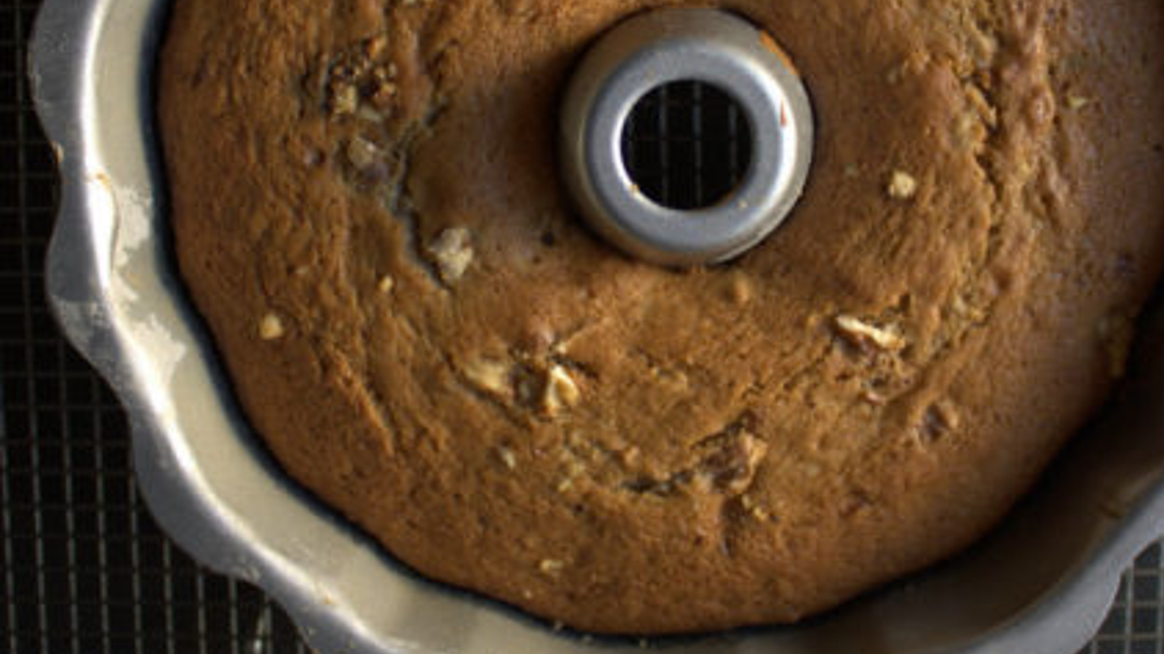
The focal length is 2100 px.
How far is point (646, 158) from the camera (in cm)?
46.3
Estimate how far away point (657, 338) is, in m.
0.400
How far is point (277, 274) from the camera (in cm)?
40.5
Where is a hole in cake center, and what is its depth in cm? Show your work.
Pixel: (688, 144)
Endpoints: (624, 155), (751, 131)
Size in pixels = √((751 - 624)² + (155 - 131)²) = 129 px
Actual size ≈ 2.8 cm
Depth = focal length × actual size / size in pixels = 2100 × 2.8 / 129 = 45.6 cm
